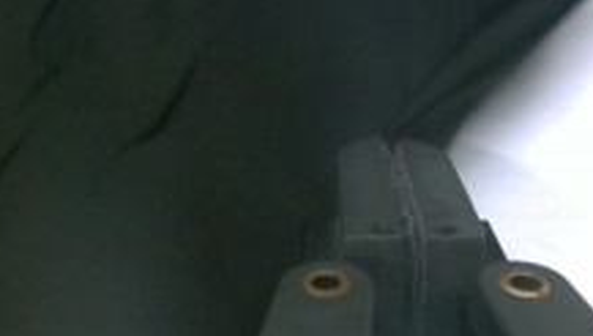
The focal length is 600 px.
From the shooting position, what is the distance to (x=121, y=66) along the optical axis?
16.6 cm

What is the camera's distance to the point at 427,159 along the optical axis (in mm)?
94

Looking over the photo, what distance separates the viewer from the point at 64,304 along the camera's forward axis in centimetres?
12.6

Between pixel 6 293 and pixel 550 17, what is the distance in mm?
134

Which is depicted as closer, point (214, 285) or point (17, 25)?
point (214, 285)

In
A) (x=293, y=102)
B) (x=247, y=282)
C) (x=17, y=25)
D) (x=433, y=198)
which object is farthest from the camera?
(x=17, y=25)

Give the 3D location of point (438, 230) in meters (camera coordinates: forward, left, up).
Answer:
(0.077, -0.019, -0.008)

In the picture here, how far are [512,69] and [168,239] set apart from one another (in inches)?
3.32

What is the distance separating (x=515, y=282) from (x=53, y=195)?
114 mm

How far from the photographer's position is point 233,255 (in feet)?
0.43

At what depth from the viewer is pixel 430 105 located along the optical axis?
129 millimetres

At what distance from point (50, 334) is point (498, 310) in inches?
3.68

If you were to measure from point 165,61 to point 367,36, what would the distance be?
0.184 ft

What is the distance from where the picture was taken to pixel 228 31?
0.17 metres

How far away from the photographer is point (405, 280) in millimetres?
77

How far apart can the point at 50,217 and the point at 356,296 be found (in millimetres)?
98

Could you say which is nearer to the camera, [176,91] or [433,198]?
[433,198]

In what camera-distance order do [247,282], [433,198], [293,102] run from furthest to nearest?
[293,102], [247,282], [433,198]

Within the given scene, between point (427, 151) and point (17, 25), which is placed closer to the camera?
point (427, 151)

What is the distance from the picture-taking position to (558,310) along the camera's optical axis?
0.205ft

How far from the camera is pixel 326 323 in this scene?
63mm

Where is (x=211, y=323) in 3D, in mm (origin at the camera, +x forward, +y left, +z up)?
(122, 17, -31)

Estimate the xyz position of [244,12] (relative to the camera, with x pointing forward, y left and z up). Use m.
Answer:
(0.166, 0.014, 0.044)
